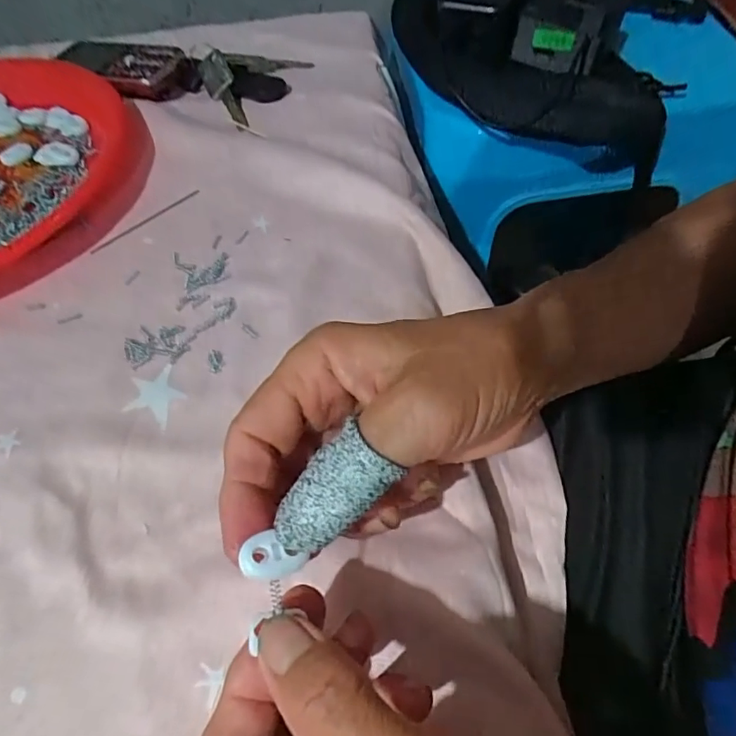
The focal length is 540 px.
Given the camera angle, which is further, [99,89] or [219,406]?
[99,89]

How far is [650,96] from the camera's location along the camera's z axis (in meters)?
0.40

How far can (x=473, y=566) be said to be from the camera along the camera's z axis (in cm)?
21.5

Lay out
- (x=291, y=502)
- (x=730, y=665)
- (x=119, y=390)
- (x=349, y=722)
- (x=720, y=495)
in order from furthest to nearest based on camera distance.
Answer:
(x=119, y=390) → (x=720, y=495) → (x=730, y=665) → (x=291, y=502) → (x=349, y=722)

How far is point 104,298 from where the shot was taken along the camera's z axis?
12.39 inches

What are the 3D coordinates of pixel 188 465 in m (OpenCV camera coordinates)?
(-0.085, 0.046, 0.253)

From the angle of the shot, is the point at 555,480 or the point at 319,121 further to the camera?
the point at 319,121

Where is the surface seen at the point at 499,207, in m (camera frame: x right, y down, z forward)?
(0.113, -0.137, 0.458)

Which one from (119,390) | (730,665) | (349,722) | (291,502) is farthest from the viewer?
(119,390)

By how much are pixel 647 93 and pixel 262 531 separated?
0.42m

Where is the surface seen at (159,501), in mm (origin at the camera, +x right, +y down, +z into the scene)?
(-95, 61, 244)

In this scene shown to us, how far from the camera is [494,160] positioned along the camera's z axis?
1.404 ft

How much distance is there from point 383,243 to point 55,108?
0.28 meters

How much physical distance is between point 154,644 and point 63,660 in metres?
0.04

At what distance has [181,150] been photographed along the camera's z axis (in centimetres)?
37.8

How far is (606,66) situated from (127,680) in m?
0.49

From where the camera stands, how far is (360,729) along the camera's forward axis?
0.13 m

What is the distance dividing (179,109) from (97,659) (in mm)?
368

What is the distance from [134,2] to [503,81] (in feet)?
1.71

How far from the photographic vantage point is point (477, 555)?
0.22 m

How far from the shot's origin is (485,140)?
419 mm

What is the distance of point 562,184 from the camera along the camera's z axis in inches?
17.84

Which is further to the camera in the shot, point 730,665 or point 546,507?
point 546,507
